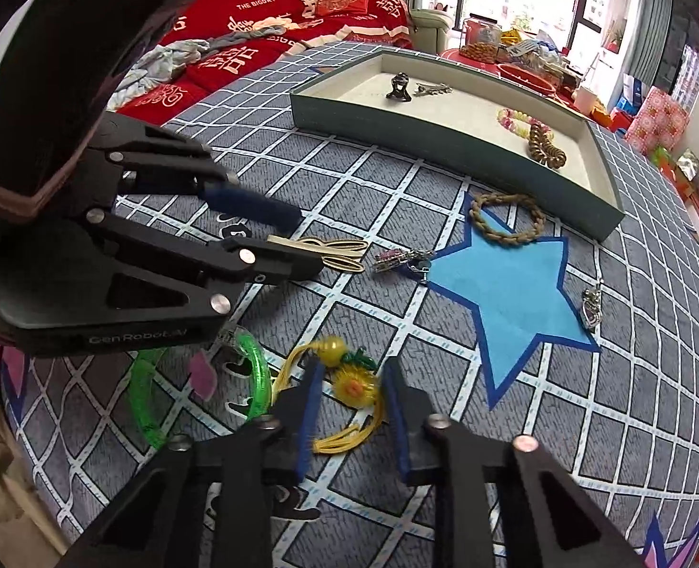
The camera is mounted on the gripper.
Which is closer: pixel (234, 371), pixel (392, 271)?
Pixel (234, 371), I think.

Tell me the distance from the camera to pixel (295, 367).
Somewhere near 12.8 cm.

Please tell me the depth of pixel (589, 413) as seen from the camera.
Pixel (589, 413) sits about 10.7 cm away.

